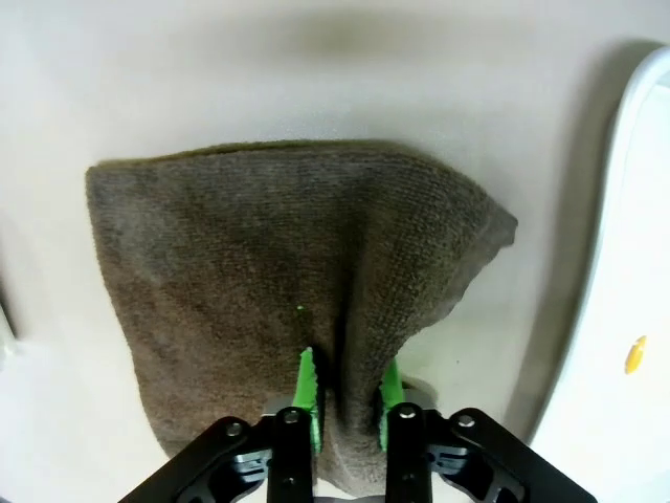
[request] Okay, point <193, 461> versus point <615, 77>: which one's closer to the camera? Tell me briefly.
[reply] Going with point <193, 461>.
[request] what depth is point <276, 53> at
In centimetres, please. Tell me briefly.
[reply] Around 11.2 cm.
[request] Who's farther from the camera here, point <227, 349> or point <415, 286>? Answer in a sentence.
[reply] Point <227, 349> is more distant.
